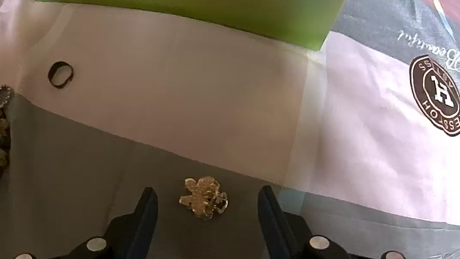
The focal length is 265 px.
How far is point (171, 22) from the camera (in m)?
0.185
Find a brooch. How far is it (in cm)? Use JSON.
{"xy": [204, 197], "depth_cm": 12.8}
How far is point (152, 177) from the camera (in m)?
0.141
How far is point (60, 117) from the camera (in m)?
0.154
